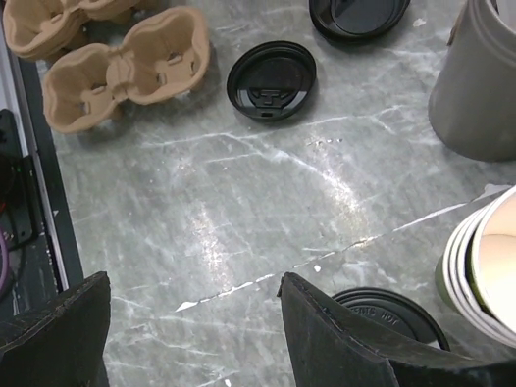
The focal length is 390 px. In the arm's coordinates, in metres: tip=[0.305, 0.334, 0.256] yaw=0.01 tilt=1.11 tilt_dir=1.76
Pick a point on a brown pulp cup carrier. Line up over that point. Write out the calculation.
Brown pulp cup carrier: pixel (161, 59)
Going straight down, the gripper lands at: (292, 298)
Gap right in the picture: about -0.141 m
Gap up in the picture: about 0.283 m
Picture right, in the arm's axes = (cos(yaw), sin(yaw)) = (cos(0.01), sin(0.01)) = (1.000, 0.010)
Picture up, in the arm's axes = (-sin(yaw), cos(yaw)) = (-0.010, 1.000)
Move = gap right * picture right + gap up * picture up = -0.141 * (1.000, 0.010) + 0.283 * (-0.010, 1.000) = (-0.144, 0.282) m
Goal = tip + move = (0.305, 0.334) + (-0.144, 0.282) = (0.161, 0.616) m
Length of the move = sqrt((-0.144)^2 + 0.282^2) = 0.317 m
Lined up to begin with (within 0.02 m)? 0.317 >= 0.02, so no
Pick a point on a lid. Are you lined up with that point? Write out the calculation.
Lid: pixel (273, 78)
Going straight down, the gripper lands at: (292, 298)
Gap right in the picture: about -0.009 m
Gap up in the picture: about 0.229 m
Picture right, in the arm's axes = (cos(yaw), sin(yaw)) = (cos(0.01), sin(0.01)) = (1.000, 0.010)
Picture up, in the arm's axes = (-sin(yaw), cos(yaw)) = (-0.010, 1.000)
Move = gap right * picture right + gap up * picture up = -0.009 * (1.000, 0.010) + 0.229 * (-0.010, 1.000) = (-0.011, 0.229) m
Goal = tip + move = (0.305, 0.334) + (-0.011, 0.229) = (0.294, 0.563) m
Length of the move = sqrt((-0.011)^2 + 0.229^2) = 0.229 m
Lined up (within 0.02 m)? 0.229 >= 0.02, so no
